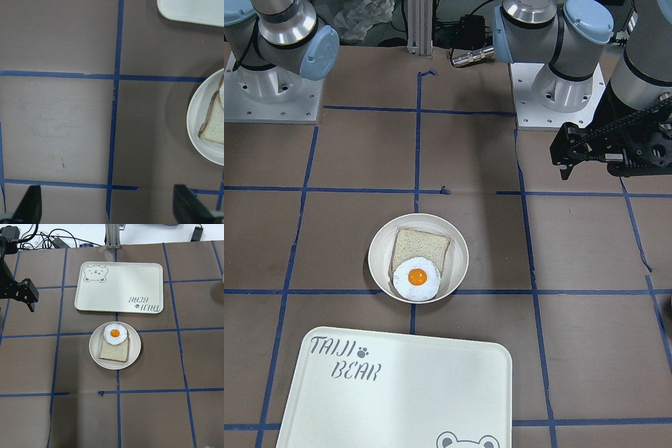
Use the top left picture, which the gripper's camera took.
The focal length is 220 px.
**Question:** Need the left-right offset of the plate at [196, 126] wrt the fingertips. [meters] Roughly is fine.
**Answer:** right 0.20 meters

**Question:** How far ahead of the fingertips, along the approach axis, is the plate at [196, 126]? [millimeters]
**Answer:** approximately 271 millimeters

